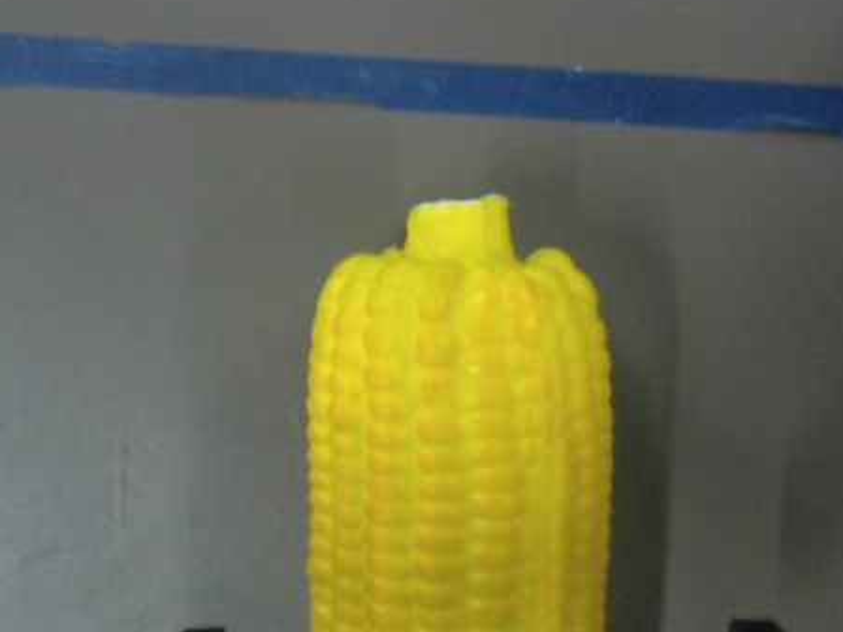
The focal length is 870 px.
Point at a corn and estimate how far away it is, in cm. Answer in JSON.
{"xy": [461, 418], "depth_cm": 12.9}
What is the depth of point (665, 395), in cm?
17.2
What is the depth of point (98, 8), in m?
0.168
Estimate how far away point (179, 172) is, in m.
0.170
